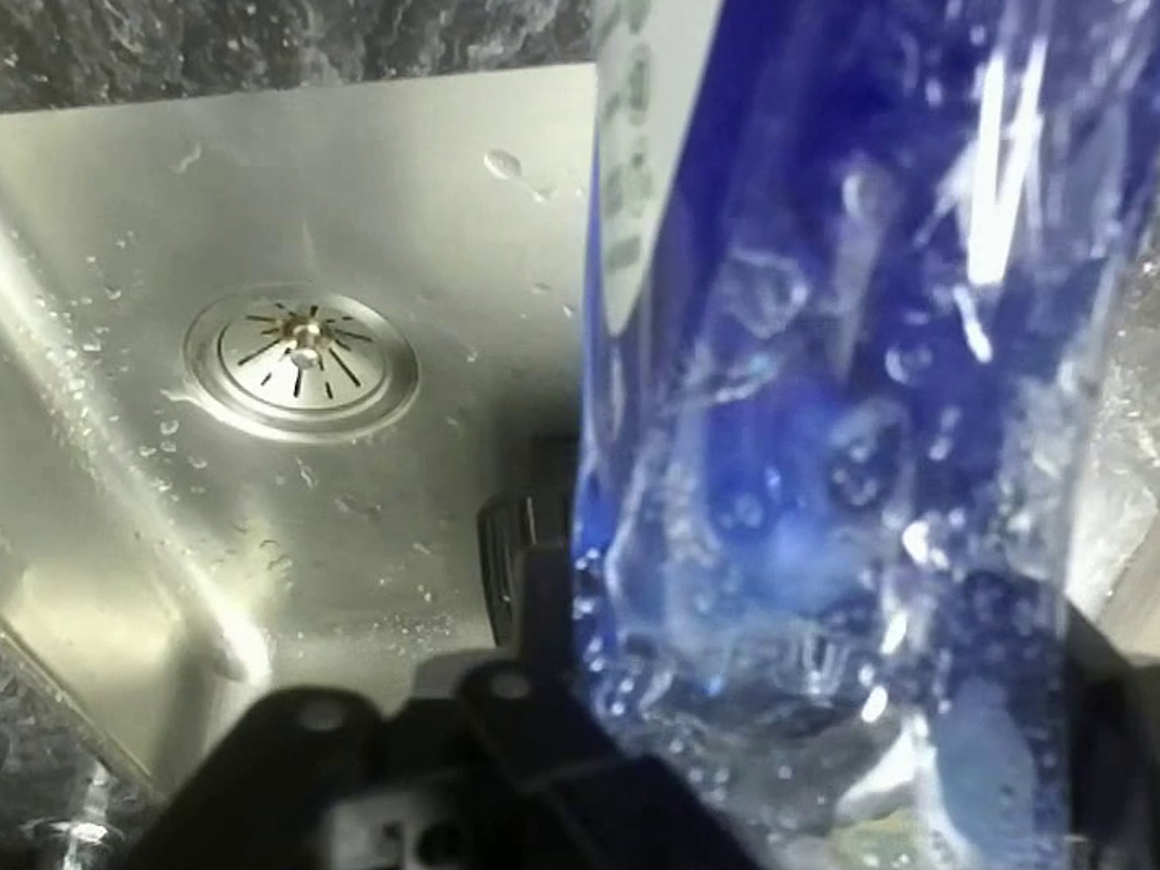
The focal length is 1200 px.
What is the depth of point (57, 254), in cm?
51.3
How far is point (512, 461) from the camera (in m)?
0.650
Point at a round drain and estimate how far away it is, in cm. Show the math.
Pixel: (307, 365)
Edges: (189, 364), (416, 364)
Size in the image = 416 − 189 = 227 px
Actual size ≈ 11.1 cm
Depth = focal length × actual size / size in the image = 1200 × 11.1 / 227 = 58.7 cm
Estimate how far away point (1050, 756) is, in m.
0.141
